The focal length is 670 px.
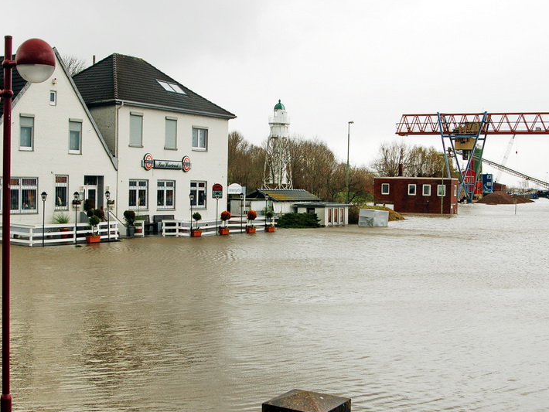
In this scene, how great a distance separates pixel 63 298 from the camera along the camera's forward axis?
14.0 meters

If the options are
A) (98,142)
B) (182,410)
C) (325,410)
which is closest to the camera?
(325,410)

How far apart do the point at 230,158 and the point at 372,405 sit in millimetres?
67073

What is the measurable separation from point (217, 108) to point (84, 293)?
2471 centimetres

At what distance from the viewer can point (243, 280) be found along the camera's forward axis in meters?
17.8

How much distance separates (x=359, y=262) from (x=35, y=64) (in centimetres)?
1842

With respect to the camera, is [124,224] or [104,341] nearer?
[104,341]

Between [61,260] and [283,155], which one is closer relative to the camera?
[61,260]

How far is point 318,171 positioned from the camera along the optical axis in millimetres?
64036

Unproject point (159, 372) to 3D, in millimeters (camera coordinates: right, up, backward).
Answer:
(-1492, -2159, -8693)

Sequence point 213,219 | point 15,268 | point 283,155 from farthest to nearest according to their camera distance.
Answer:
1. point 283,155
2. point 213,219
3. point 15,268

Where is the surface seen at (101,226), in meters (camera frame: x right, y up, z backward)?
(-7.33, -0.85, -28.36)

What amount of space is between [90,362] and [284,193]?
37153 mm

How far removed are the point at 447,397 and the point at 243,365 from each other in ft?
9.09

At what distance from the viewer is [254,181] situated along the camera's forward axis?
67729 millimetres

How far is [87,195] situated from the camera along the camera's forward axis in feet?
101

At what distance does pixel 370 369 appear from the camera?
9274mm

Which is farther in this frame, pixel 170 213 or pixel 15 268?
pixel 170 213

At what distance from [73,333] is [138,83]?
2592 cm

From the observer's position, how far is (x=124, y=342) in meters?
10.3

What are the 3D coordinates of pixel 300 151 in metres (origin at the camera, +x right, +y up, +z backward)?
(2.56, 5.36, -66.39)

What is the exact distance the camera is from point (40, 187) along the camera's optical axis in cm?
2838

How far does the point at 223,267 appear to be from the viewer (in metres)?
20.5
